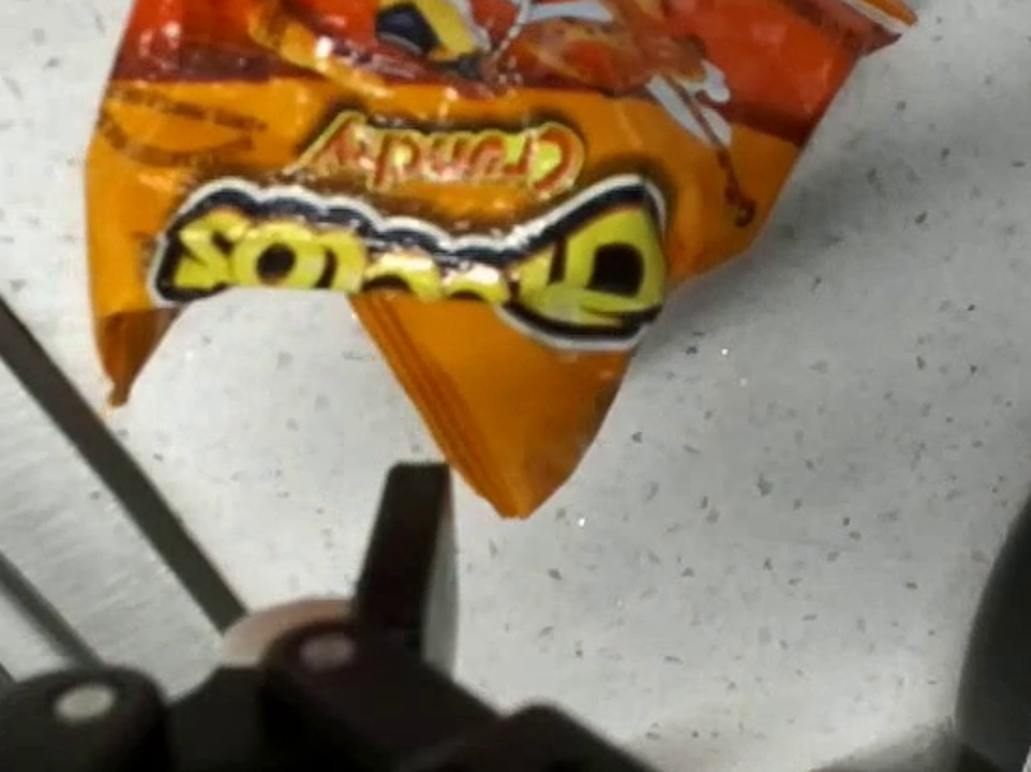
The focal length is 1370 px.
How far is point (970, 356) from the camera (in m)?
0.281
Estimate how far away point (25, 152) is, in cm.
23.3
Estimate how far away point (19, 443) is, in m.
0.255
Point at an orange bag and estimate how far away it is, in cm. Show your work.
Location: (491, 42)
Endpoints: (135, 6), (775, 195)
Size in pixels = sqrt((775 - 135)^2 + (195 - 6)^2) = 667 px
Real size: about 9.5 cm
Distance from the camera = focal length * real size / size in pixels = 1370 * 9.5 / 667 = 19.5 cm
